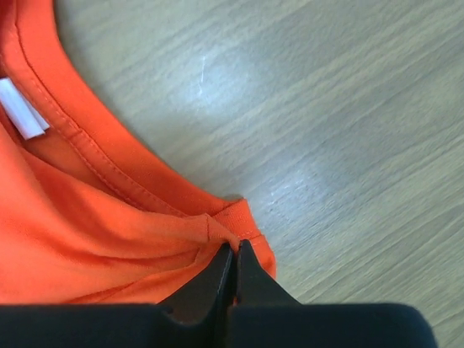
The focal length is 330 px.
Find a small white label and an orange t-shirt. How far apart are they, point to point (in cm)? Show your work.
Small white label: pixel (25, 118), depth ≈ 15.3 cm
Orange t-shirt: pixel (88, 221), depth ≈ 16.1 cm
Offset across the image ≈ 5.5 cm
Depth offset = 16.1 - 15.3 = 0.8 cm
Straight-line distance = √(offset across the image² + depth offset²) = √(5.5² + 0.8²) = 5.6 cm
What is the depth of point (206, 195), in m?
0.178
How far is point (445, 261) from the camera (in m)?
0.220
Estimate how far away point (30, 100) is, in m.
0.155
